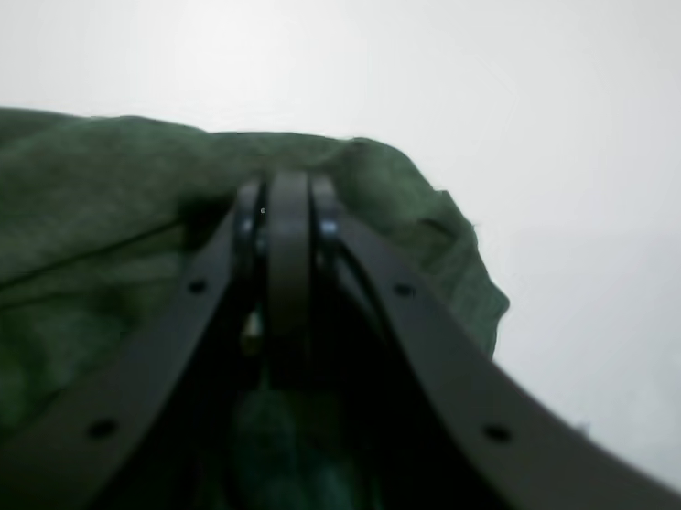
point (4, 474)/point (50, 39) closer to camera: Point (4, 474)
distance from camera to point (60, 87): 10.6 centimeters
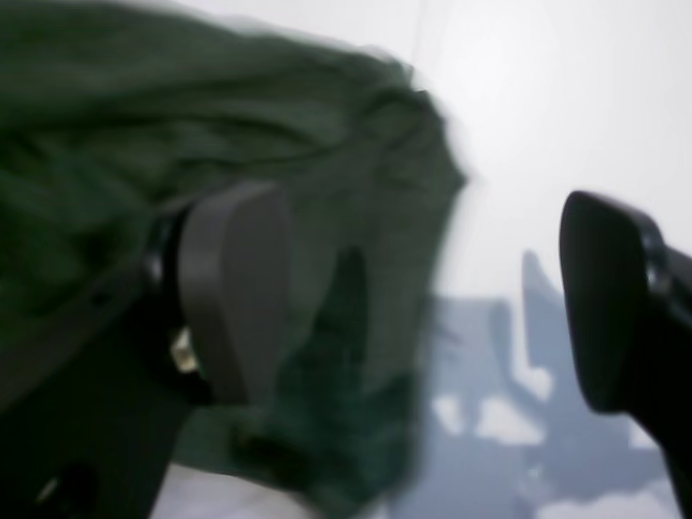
distance from camera to the t-shirt at (53, 117): 21.0 centimeters
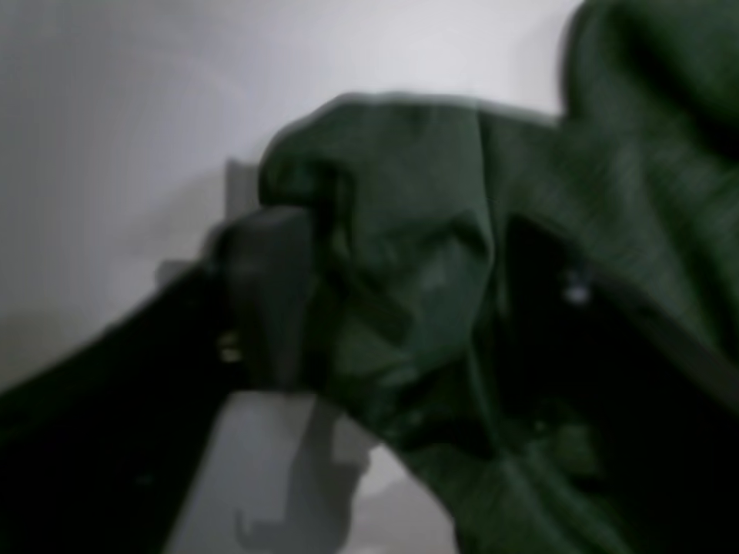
distance from camera to point (266, 86): 17.2 centimeters
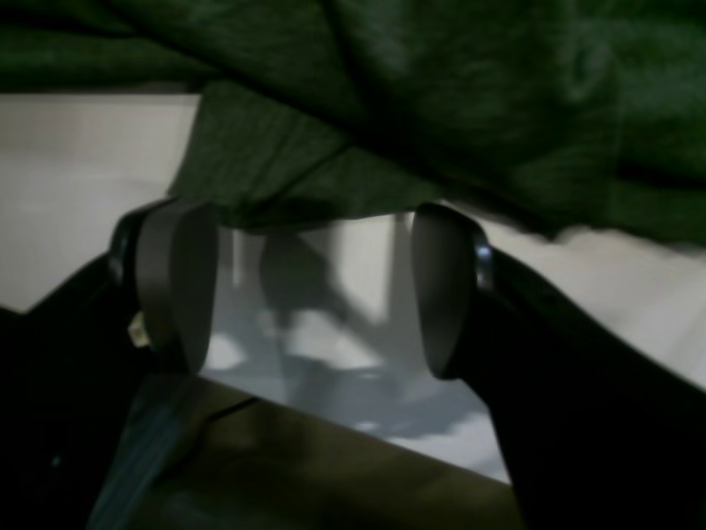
distance from camera to the t-shirt at (427, 96): 11.7 centimeters
